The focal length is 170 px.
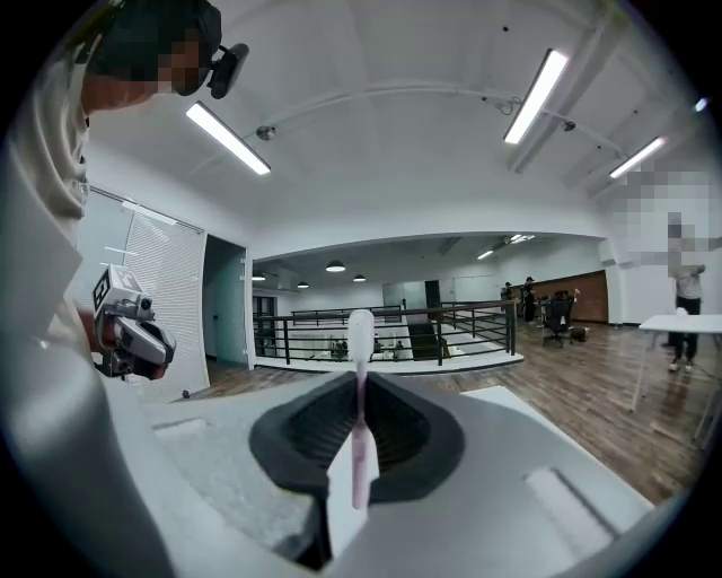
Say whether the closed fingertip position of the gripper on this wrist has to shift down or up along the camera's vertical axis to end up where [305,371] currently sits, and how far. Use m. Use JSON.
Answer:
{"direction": "down", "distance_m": 1.355}

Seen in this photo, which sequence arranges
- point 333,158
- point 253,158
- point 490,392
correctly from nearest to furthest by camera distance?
1. point 490,392
2. point 253,158
3. point 333,158

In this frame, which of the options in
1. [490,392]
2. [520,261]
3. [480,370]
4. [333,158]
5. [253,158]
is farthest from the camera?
[520,261]

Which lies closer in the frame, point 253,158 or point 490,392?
point 490,392

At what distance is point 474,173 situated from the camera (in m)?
2.336

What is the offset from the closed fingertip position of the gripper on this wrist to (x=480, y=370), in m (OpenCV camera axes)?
(1.716, 1.181, 1.946)

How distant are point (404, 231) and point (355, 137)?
175.1 centimetres

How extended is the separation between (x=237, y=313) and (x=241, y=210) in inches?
76.20

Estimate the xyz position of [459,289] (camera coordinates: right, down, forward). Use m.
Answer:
(3.203, 0.104, 5.202)

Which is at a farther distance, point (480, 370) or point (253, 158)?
point (480, 370)

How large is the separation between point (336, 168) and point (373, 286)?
3217mm

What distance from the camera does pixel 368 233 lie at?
2.614m

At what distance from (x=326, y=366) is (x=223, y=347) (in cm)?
212.6

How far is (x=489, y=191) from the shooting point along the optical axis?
7.526 feet

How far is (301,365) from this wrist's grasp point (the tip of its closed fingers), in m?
3.137

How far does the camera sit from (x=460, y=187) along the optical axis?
238.4 centimetres

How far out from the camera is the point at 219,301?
2.807m

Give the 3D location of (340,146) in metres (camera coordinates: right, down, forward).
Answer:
(-0.380, -2.336, 2.354)

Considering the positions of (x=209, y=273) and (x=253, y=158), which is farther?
(x=209, y=273)

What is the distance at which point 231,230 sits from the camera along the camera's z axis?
250.3 cm

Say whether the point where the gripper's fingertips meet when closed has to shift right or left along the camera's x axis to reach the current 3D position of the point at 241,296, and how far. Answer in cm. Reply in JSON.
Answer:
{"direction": "left", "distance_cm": 219.3}

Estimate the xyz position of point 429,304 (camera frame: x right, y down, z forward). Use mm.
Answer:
(2132, 573, 5257)

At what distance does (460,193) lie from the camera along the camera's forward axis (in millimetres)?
2382

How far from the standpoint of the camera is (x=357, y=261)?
529.9 centimetres

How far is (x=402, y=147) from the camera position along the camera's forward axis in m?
2.396

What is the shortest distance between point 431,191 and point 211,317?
4.812 metres

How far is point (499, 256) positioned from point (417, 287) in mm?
3186
